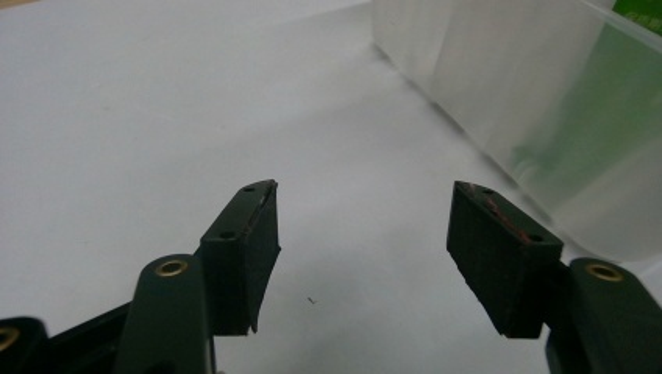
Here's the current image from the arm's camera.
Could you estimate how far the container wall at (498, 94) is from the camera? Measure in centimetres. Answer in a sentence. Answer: The z-distance from the camera to the container wall at (498, 94) is 16.5 cm.
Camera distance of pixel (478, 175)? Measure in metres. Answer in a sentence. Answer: The z-distance from the camera to pixel (478, 175) is 0.187 m.
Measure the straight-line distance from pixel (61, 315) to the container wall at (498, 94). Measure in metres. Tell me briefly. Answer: Straight-line distance, pixel (61, 315) to the container wall at (498, 94): 0.225 m.
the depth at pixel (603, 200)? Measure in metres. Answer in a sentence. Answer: The estimated depth of pixel (603, 200) from the camera is 0.139 m.
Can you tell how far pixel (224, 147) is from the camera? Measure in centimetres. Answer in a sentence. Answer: Seen from the camera, pixel (224, 147) lies at a depth of 20.0 cm.
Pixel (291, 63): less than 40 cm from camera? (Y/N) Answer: Y
